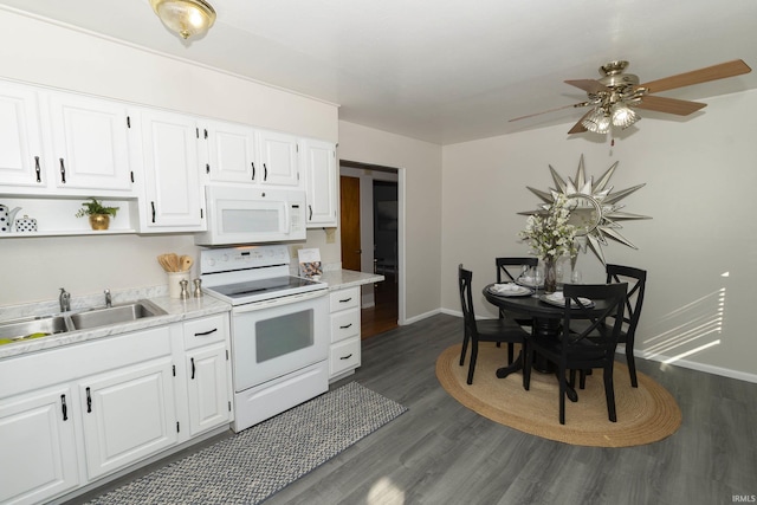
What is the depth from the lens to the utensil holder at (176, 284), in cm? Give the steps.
Opposite edges: (177, 272), (177, 298)
Real span across the line of sight: about 19.4 cm
Span in the image = 298 - 272 = 26 px
Focal length: about 340 px
Distance = focal length * real span / span in the image = 340 * 19.4 / 26 = 253.7 cm
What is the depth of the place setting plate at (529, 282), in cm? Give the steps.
Opposite edges: (515, 280), (543, 285)
Real span across the line of sight: about 26.8 cm
Span in the image = sqrt((543 - 515)^2 + (285 - 280)^2) = 28 px
Distance = focal length * real span / span in the image = 340 * 26.8 / 28 = 325.4 cm
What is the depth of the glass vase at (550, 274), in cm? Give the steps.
Opposite edges: (551, 255), (550, 293)
Real span across the line of sight: about 32.8 cm
Span in the image = sqrt((551 - 550)^2 + (293 - 255)^2) = 38 px
Distance = focal length * real span / span in the image = 340 * 32.8 / 38 = 293.5 cm
